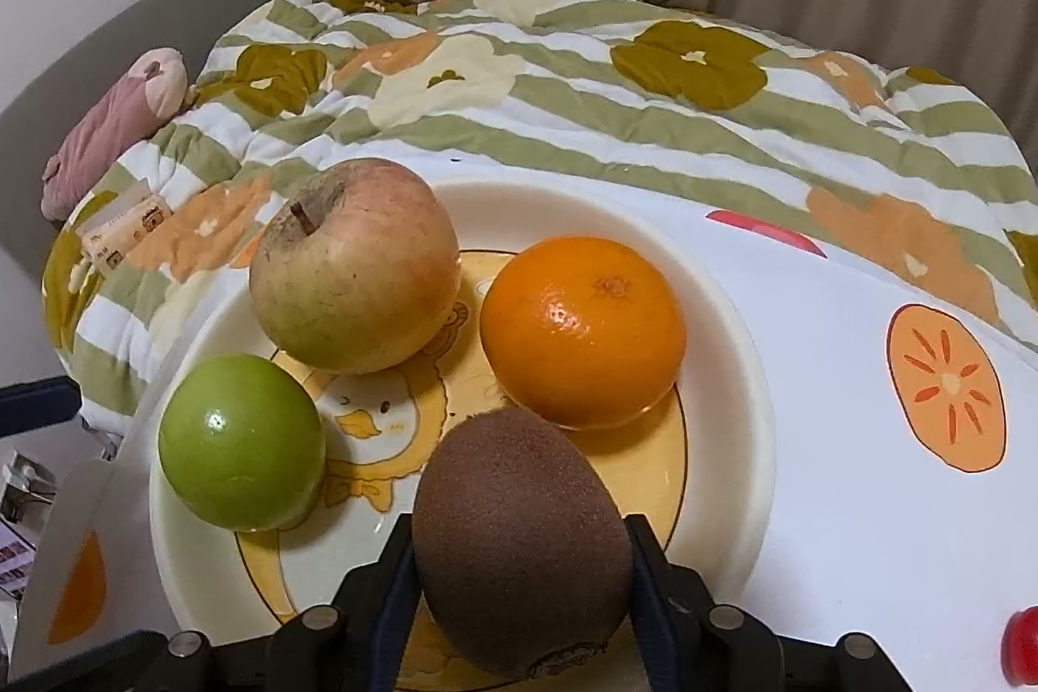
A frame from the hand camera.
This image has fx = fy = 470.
> How much distance separates the camera from the plate? Reply in plain English.
Depth: 11.7 centimeters.
> Which of these is closer to the viewer: the brown kiwi or the white fruit-print cloth? Reply in plain English.
The brown kiwi, by the look of it.
> With the gripper opened to 3 centimeters, will the brown kiwi fit between the fingers?
no
